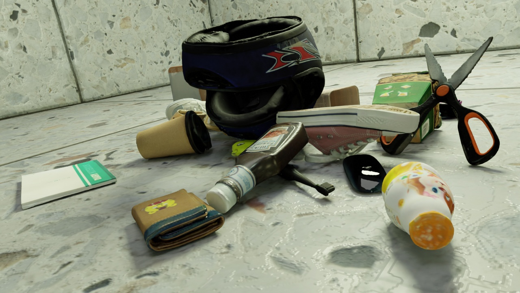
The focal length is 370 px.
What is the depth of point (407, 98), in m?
0.636
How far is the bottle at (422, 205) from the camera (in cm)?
36.1
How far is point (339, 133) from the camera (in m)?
0.570
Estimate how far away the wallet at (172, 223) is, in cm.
45.7
